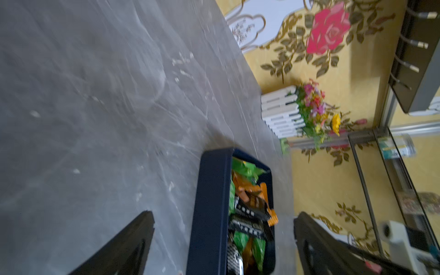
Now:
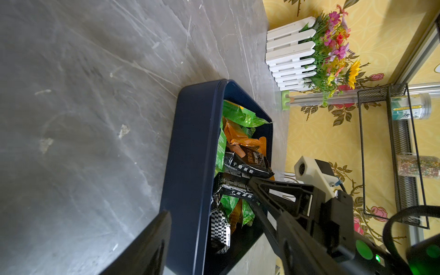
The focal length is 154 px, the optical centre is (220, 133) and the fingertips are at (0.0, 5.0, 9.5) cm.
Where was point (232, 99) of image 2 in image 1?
[237, 156]
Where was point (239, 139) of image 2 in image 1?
[244, 186]
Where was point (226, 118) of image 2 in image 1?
[234, 170]
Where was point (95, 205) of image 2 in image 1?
[156, 236]
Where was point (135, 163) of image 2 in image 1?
[176, 207]
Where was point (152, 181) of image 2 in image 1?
[185, 220]
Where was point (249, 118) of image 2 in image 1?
[250, 170]
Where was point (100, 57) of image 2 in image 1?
[163, 144]
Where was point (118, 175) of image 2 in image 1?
[167, 215]
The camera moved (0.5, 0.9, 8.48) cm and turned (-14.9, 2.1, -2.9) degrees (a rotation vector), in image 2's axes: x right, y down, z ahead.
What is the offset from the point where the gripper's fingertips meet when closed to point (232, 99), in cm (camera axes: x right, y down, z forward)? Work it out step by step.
Same point in image 1: (237, 156)
Lens distortion: small, but non-square pixels can throw off triangulation
Estimated depth ≈ 20.7 cm
Right of the camera ≈ 1.6 cm
Down from the camera ≈ -4.3 cm
From the fingertips = (right, down, depth) − fingertips = (1.6, -4.3, 20.7) − (0.0, 5.0, 9.5) = (1.6, -9.3, 11.2) cm
Between the fingers? no
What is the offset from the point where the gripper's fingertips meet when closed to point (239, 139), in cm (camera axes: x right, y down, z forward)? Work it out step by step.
Same point in image 1: (244, 186)
Lens distortion: small
Without the rotation = (244, 186) rotated by (14.9, -2.1, 2.9) degrees = (236, 145)
Parallax in y = 145 − 139 = 6 px, too small to triangulate
Estimated depth ≈ 20.9 cm
Right of the camera = (x − centre x) × depth / focal length = (239 − 220) × 20.9 / 154 = 2.6 cm
Down from the camera = (y − centre y) × depth / focal length = (139 − 133) × 20.9 / 154 = 0.8 cm
From the fingertips = (right, down, depth) − fingertips = (2.6, 0.8, 20.9) − (0.0, 5.0, 9.5) = (2.6, -4.2, 11.4) cm
Between the fingers? no
